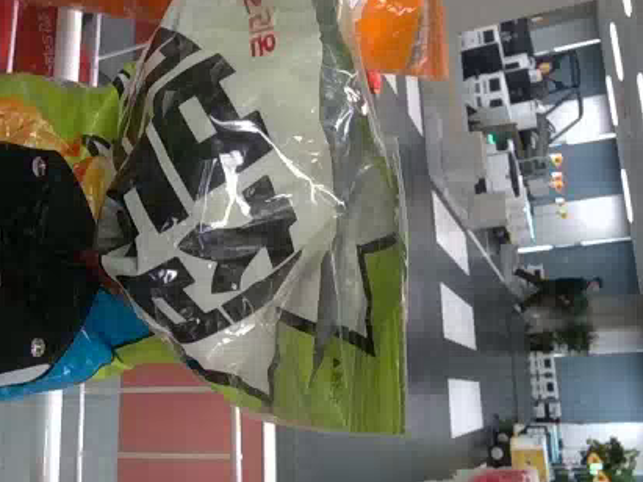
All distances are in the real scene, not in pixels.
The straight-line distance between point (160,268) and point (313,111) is 5.2 centimetres.
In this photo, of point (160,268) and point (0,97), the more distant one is point (0,97).
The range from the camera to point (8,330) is 15.7 centimetres.
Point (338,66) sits 14.8 centimetres from the camera.
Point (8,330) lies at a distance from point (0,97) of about 8.2 centimetres.
